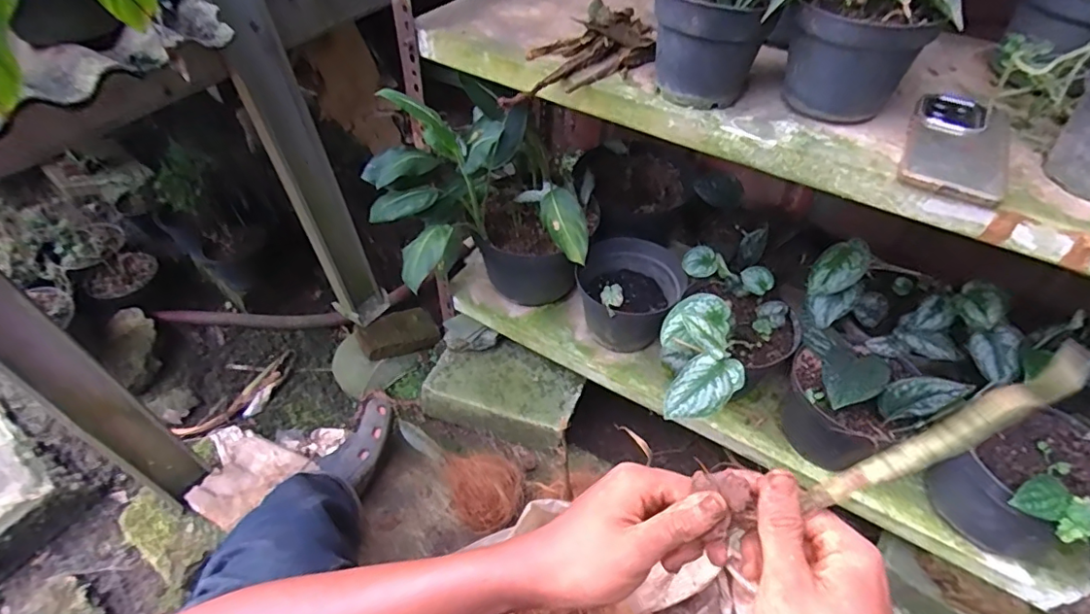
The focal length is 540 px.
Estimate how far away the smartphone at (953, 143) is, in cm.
49.1
